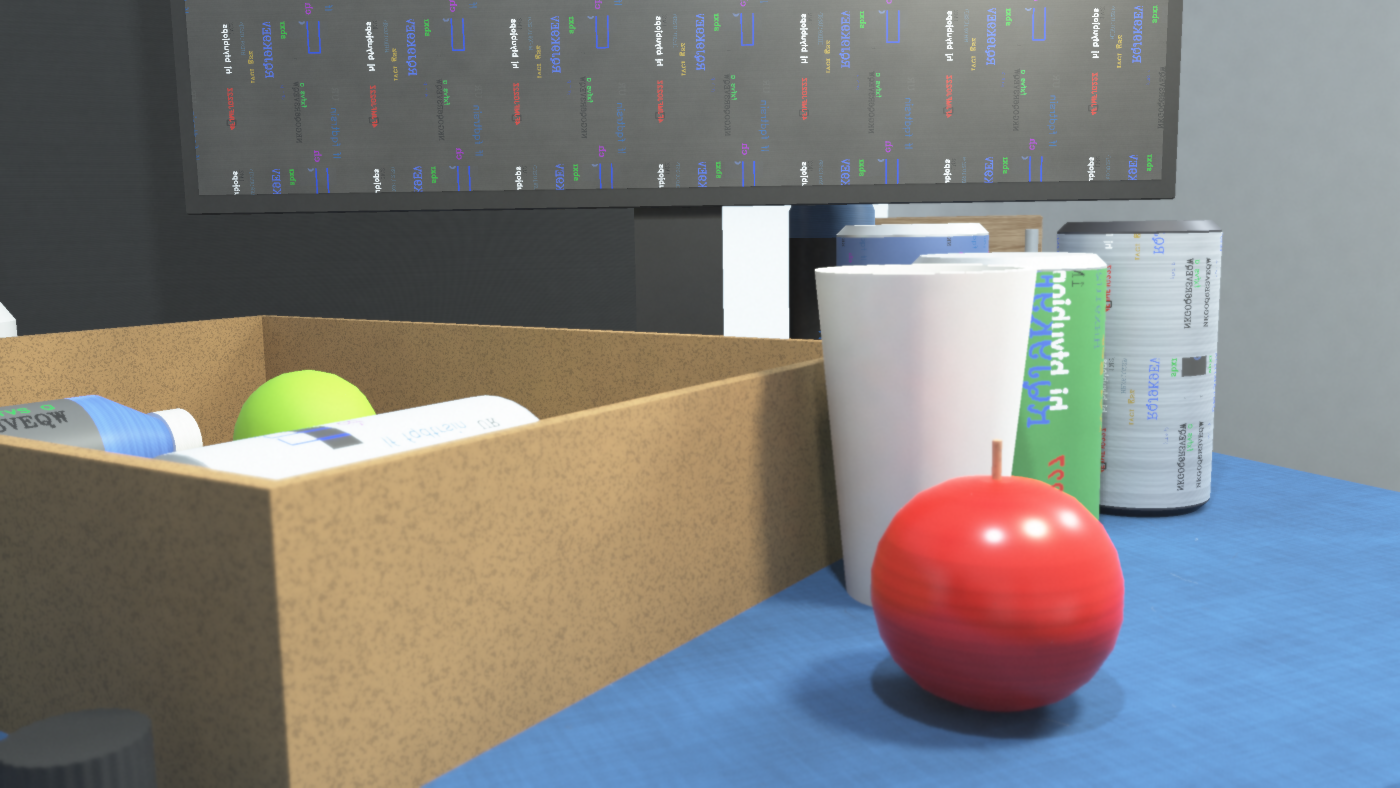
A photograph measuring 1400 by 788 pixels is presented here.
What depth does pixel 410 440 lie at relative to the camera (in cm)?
33.8

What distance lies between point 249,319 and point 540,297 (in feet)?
1.705

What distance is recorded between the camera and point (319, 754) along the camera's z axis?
24.2 cm

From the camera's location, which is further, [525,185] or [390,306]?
[390,306]

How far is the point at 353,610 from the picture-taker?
247 millimetres

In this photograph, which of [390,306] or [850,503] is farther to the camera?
[390,306]

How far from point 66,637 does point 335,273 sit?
86.7 centimetres

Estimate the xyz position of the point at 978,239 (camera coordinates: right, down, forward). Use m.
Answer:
(0.118, -0.065, 0.503)

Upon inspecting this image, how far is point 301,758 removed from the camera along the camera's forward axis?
0.780 feet

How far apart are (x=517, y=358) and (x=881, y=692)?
31.4 centimetres

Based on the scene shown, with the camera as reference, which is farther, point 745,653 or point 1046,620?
point 745,653

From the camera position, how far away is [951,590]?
28.0cm

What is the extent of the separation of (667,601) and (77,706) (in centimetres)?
15.2

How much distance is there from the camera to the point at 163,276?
3.438 ft

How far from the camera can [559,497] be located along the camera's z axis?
0.301 m

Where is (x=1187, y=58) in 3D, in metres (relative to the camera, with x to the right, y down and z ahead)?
(1.721, -1.184, 4.195)

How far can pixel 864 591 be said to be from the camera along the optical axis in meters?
0.387

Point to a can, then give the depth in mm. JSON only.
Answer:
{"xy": [1156, 360], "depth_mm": 481}
